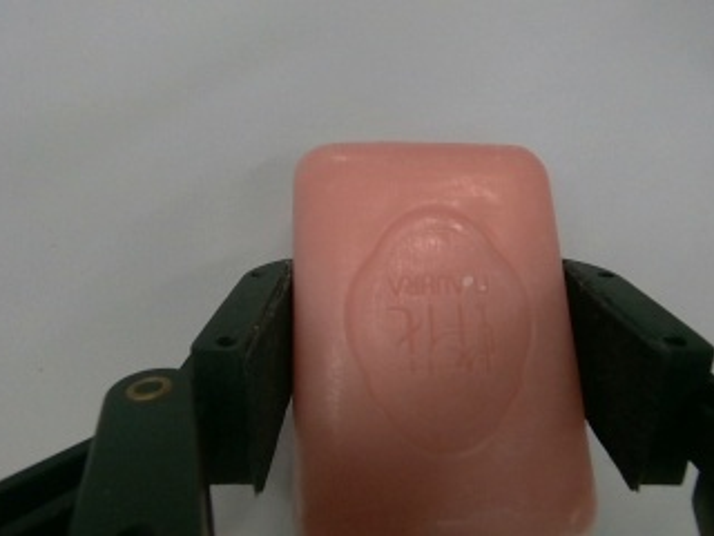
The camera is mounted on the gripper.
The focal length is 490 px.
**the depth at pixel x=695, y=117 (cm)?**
13.1 cm.

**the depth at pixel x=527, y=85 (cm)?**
13.3 cm.

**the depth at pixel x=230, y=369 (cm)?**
6.7 cm.

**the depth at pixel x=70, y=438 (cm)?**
10.7 cm.

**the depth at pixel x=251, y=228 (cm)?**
12.1 cm.

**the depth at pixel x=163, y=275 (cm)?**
11.7 cm.

